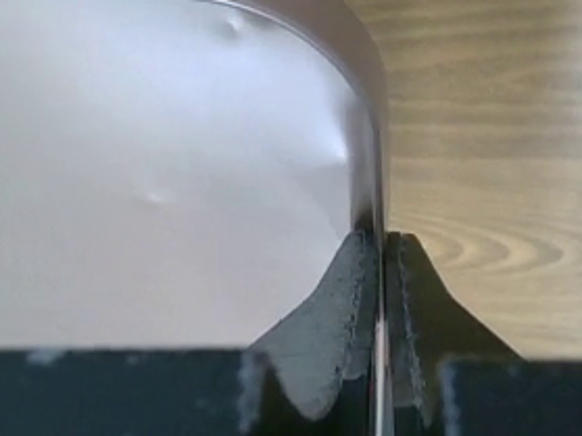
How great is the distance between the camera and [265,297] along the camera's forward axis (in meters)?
0.183

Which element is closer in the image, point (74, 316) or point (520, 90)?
point (74, 316)

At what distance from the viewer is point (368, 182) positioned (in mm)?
138

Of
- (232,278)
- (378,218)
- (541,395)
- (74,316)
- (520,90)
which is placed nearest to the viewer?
(541,395)

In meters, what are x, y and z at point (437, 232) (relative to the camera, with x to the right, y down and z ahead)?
(0.063, 0.006, 0.350)

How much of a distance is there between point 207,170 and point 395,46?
0.560ft

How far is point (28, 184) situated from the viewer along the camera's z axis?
6.87 inches

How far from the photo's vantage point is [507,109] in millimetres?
298

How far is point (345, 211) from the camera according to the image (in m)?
0.155

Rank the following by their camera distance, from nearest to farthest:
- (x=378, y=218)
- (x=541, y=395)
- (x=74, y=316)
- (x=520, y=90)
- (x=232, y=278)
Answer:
(x=541, y=395)
(x=378, y=218)
(x=232, y=278)
(x=74, y=316)
(x=520, y=90)

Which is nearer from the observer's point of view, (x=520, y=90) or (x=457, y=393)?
(x=457, y=393)

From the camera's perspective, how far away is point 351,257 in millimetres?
119

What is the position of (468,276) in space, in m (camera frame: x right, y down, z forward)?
(0.078, 0.025, 0.356)

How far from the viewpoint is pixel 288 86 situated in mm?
133

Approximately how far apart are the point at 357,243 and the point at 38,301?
11.5cm

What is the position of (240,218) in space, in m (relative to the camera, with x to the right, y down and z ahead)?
(-0.009, 0.000, 0.164)

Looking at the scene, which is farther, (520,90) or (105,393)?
(520,90)

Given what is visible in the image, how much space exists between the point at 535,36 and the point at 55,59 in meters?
0.187

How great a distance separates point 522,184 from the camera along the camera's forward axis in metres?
0.314

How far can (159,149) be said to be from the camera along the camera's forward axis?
15.4 cm

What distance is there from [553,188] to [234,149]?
0.194 metres

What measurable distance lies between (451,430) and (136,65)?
11.3cm
